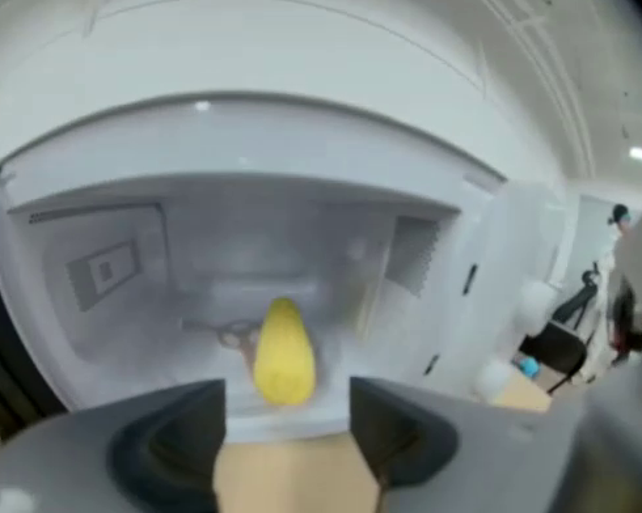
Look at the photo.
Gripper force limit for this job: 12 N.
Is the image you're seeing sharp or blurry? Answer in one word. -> Blurry
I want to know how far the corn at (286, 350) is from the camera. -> About 13.3 centimetres
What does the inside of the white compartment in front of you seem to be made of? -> It seems to be made of smooth white plastic.
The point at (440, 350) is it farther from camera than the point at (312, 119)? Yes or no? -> Yes
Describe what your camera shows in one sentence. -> A gripper with dark fingertips is in front of an open white compartment that holds a yellow, elongated object and what looks like a pair of scissors, with part of a room visible on the right.
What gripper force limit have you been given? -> 12 N
